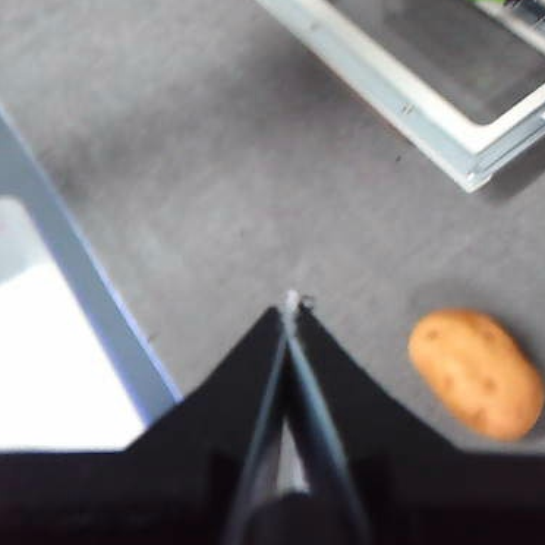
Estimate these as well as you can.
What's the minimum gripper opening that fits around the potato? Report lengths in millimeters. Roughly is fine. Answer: ~60 millimeters
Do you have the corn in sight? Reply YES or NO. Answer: NO
